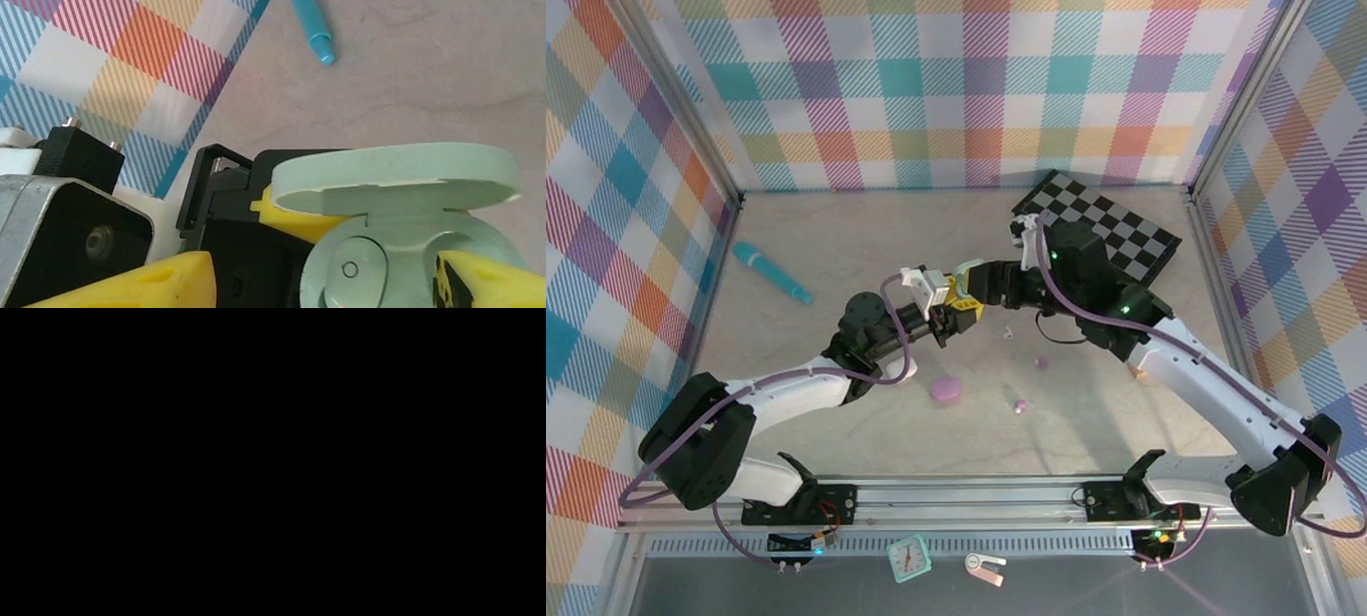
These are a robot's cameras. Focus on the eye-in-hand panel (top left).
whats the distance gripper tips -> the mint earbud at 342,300 Distance from the claw tips to the mint earbud at 342,300 is estimated at 25 mm.
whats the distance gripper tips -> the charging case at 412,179 Distance from the claw tips to the charging case at 412,179 is estimated at 27 mm.
